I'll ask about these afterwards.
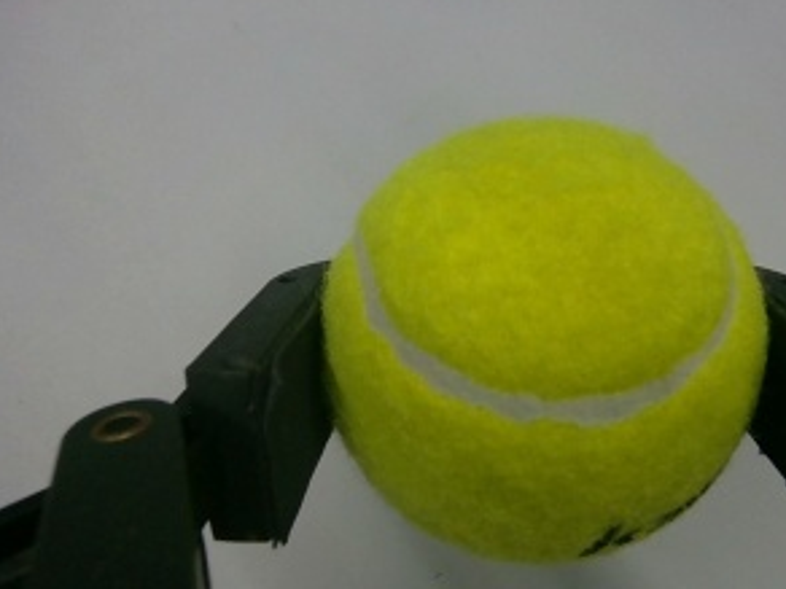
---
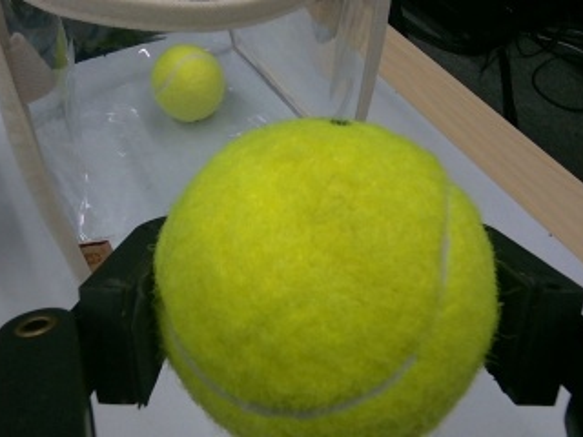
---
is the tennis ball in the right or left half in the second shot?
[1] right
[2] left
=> [2]
